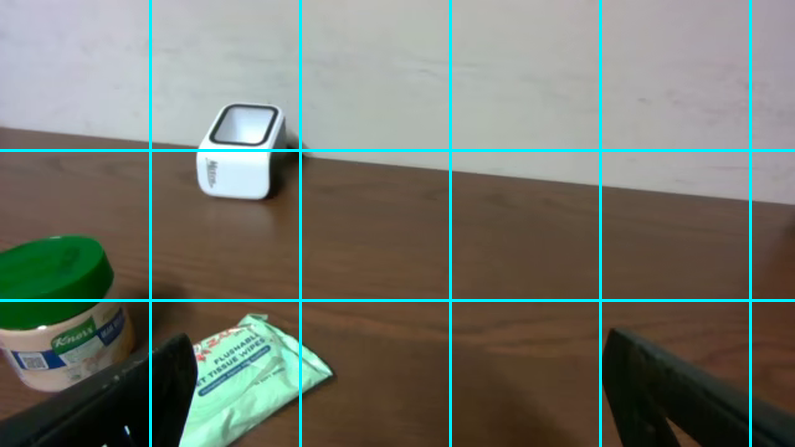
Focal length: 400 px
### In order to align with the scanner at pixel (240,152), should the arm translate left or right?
Left

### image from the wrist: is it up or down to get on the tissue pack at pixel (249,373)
Down

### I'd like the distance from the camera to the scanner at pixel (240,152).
46.2 cm

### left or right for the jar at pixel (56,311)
Left

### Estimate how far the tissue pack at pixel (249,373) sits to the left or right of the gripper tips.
Left by 9.1 cm

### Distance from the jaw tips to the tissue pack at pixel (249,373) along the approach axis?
11.5 cm

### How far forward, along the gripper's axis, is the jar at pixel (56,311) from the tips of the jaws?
11.1 cm

